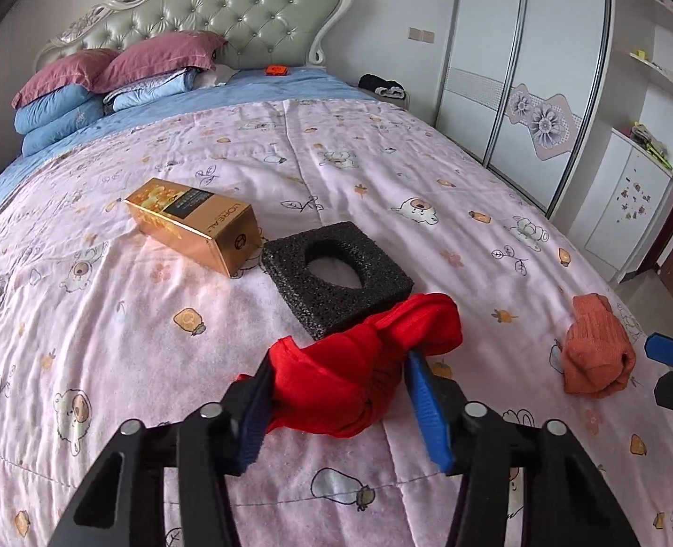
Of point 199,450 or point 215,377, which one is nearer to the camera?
point 199,450

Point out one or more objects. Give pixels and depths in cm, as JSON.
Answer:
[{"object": "gold carton", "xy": [192, 225], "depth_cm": 15.9}, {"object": "red cloth", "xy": [367, 359], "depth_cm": 10.0}]

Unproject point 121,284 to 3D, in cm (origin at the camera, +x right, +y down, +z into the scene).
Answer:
(-15.3, 0.6, 16.5)

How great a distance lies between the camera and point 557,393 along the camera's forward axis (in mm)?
121

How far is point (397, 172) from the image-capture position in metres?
0.31

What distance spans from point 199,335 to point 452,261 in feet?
0.57

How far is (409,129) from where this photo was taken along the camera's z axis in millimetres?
453

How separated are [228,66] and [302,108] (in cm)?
118.0

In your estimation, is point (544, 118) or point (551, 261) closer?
point (551, 261)

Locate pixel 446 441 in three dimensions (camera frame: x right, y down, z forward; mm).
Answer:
(30, 46, 66)

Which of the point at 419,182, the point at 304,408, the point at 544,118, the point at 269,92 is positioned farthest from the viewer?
the point at 544,118

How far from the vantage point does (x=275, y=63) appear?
4.289 ft

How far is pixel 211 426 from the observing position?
0.07 m

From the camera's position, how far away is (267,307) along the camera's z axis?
0.525 feet

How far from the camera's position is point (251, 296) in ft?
0.54

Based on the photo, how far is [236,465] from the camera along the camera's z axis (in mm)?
62

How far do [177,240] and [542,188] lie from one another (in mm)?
1552

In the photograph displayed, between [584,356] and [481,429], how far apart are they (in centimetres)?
11.6
